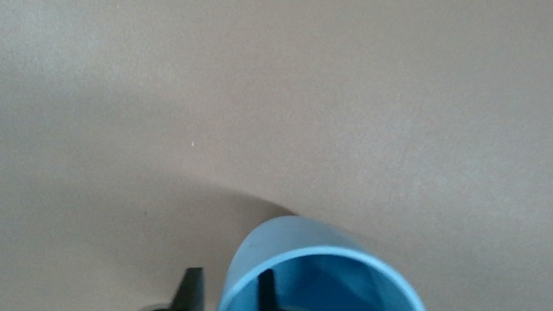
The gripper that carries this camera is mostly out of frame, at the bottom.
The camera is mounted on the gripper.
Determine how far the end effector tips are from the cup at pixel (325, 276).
around 70 millimetres
